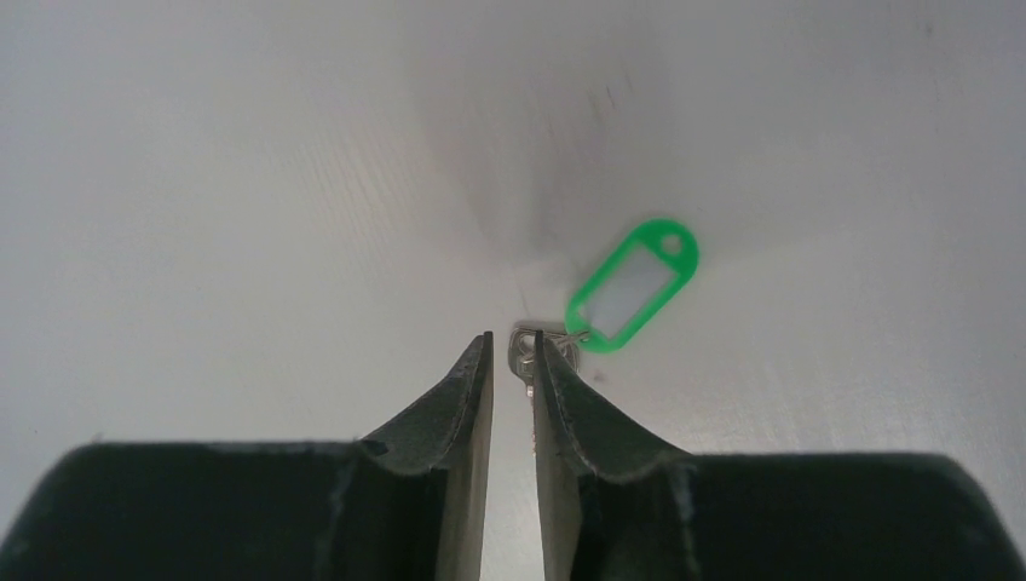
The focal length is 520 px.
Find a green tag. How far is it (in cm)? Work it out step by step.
Position in the image: (646, 271)
Edge pixels: (585, 331), (686, 229)
Apparent size = sqrt((686 - 585)^2 + (331 - 229)^2) = 144 px
True size ≈ 4.5 cm
Distance = focal length * true size / apparent size = 520 * 4.5 / 144 = 16.2 cm
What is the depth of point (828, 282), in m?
0.144
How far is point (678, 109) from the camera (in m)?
0.143
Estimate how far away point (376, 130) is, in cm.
17.2
